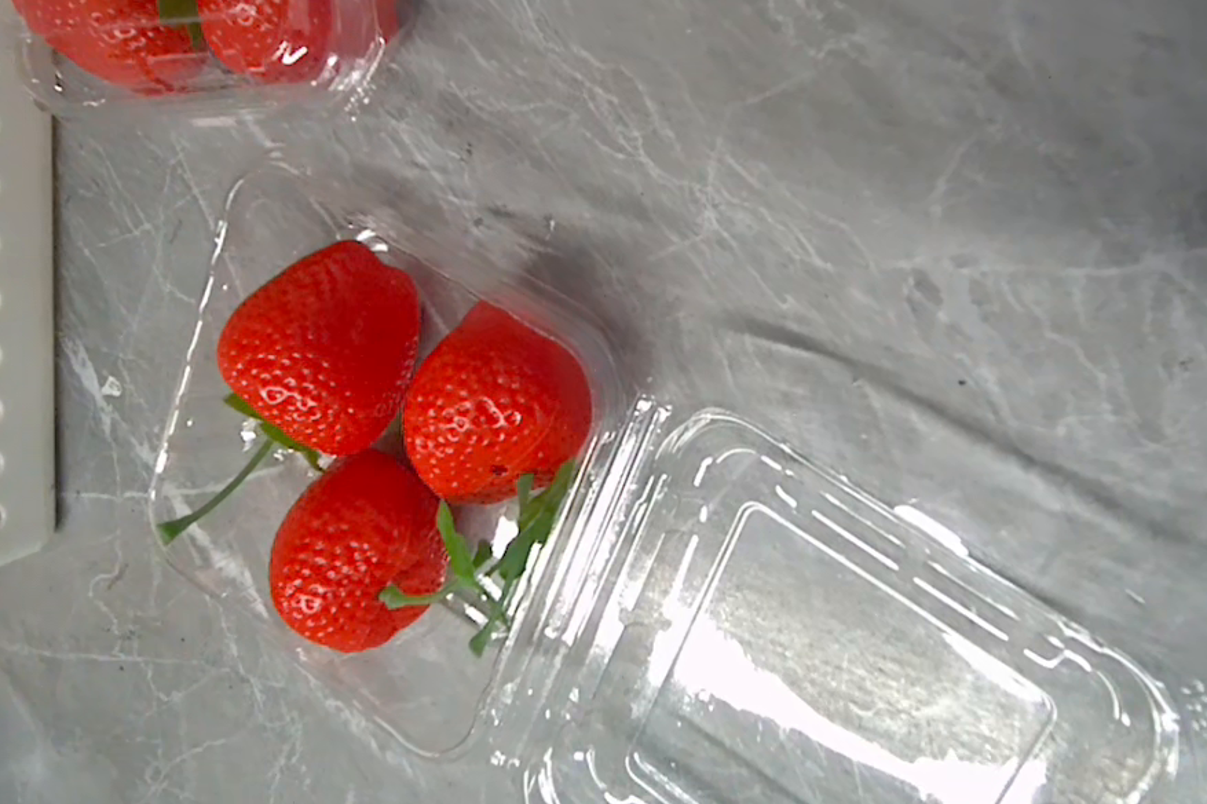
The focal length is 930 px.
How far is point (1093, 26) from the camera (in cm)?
16.4
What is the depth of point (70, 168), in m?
0.27
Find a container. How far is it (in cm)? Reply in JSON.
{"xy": [786, 713], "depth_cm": 20.2}
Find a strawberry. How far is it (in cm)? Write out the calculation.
Position in the image: (355, 547)
Opposite edges: (299, 498), (418, 617)
Span in the image = √((418 - 299)² + (617 - 498)²) = 168 px
True span ≈ 3.6 cm
Depth = focal length × true span / span in the image = 930 × 3.6 / 168 = 19.9 cm
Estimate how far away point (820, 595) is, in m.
0.20
